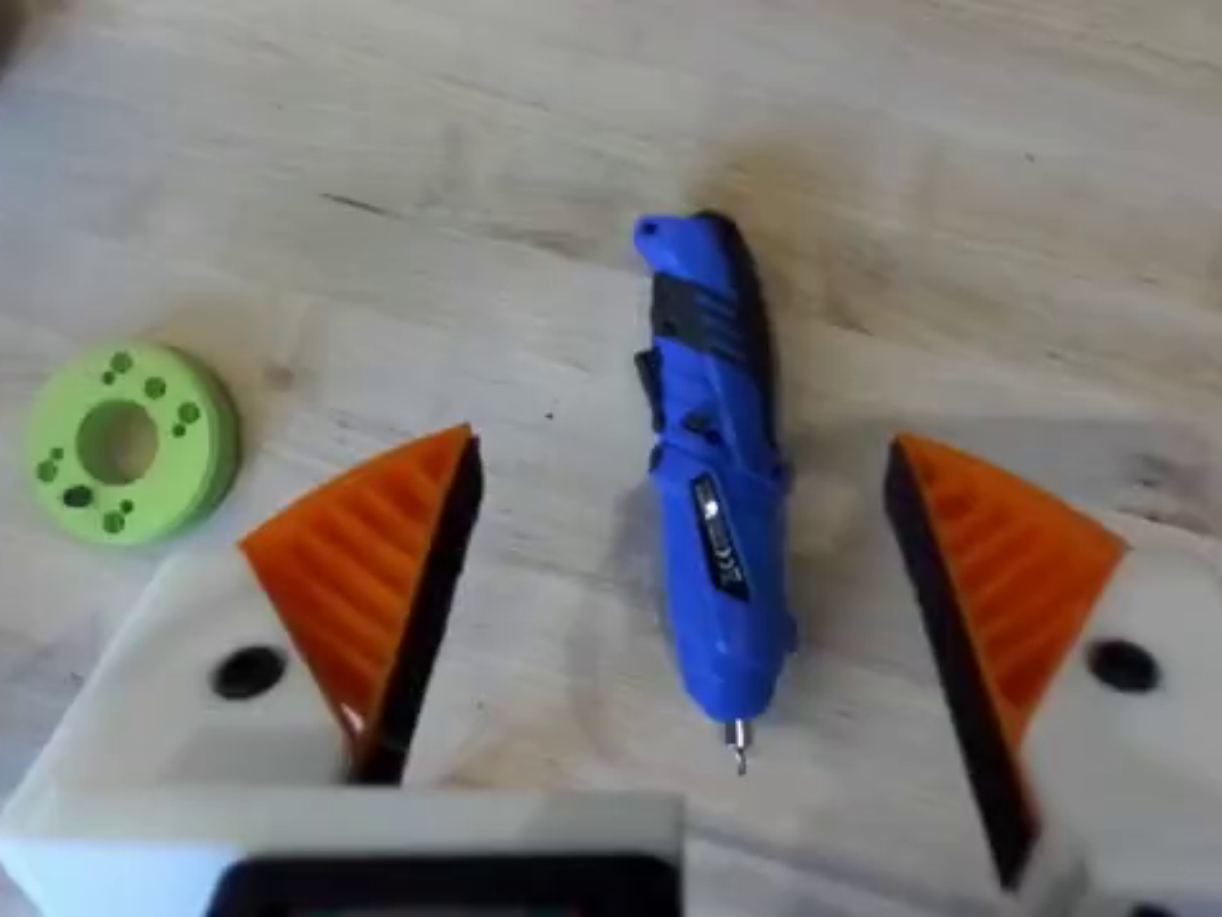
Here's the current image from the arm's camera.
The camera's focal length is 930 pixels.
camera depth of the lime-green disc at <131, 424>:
419 mm
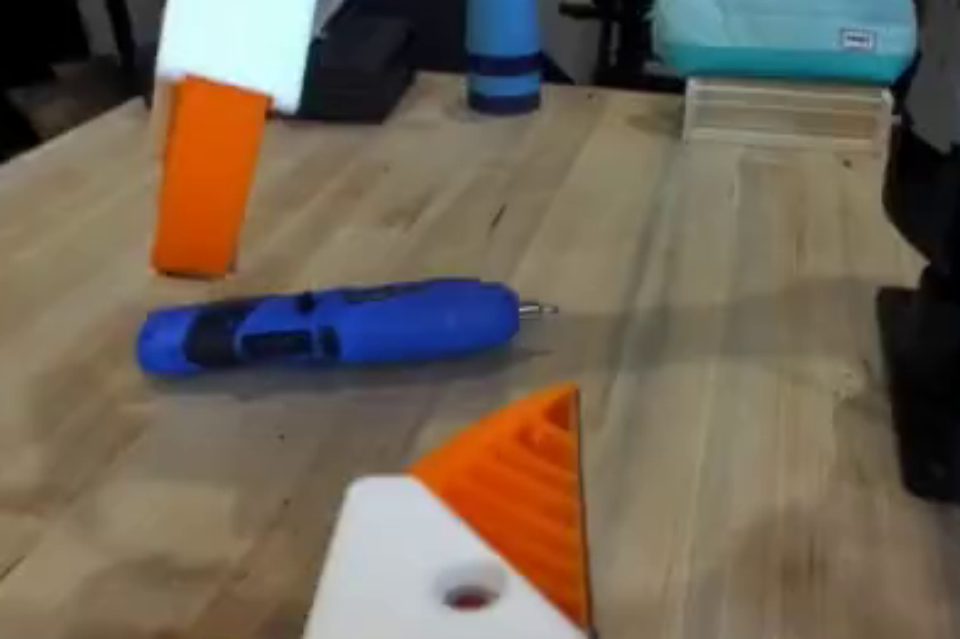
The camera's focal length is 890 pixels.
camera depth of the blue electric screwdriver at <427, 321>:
488 mm
